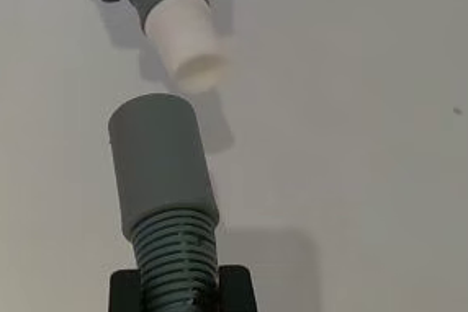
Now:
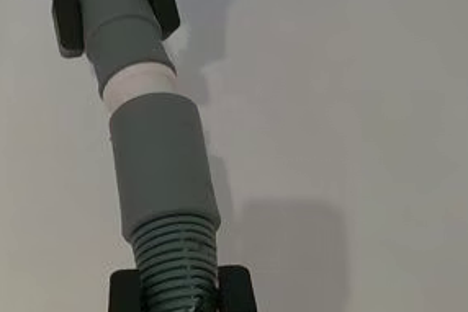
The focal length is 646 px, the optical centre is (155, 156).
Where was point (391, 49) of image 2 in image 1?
[382, 55]
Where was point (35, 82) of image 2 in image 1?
[47, 70]
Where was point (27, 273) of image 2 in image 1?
[37, 245]
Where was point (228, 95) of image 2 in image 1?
[229, 90]
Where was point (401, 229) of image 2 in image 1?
[388, 219]
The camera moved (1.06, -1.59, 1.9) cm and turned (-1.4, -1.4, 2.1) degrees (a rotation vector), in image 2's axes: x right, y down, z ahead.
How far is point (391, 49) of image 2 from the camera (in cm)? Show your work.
Match in image 1: (382, 55)
Lens distortion: small
Without the rotation = (382, 55) rotated by (1.4, 1.4, -2.1) degrees = (397, 29)
Shift in y = 29 − 49 = -20 px
Pixels from centre = 29 − 156 = -127 px
Depth = (focal length × move down − pixels from centre × move ahead) ÷ shift = (646 × (-1.59) − (-127) × 1.9) ÷ (-20) = (-1027.14 − (-241.3)) ÷ (-20) = -785.84 ÷ (-20) = 39.3 cm
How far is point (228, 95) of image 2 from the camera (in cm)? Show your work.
Match in image 1: (229, 90)
Lens distortion: small
Without the rotation = (229, 90) rotated by (1.4, 1.4, -2.1) degrees = (242, 71)
Shift in y = 71 − 95 = -24 px
Pixels from centre = 71 − 156 = -85 px
Depth = (focal length × move down − pixels from centre × move ahead) ÷ shift = (646 × (-1.59) − (-85) × 1.9) ÷ (-24) = (-1027.14 − (-161.5)) ÷ (-24) = -865.64 ÷ (-24) = 36.1 cm
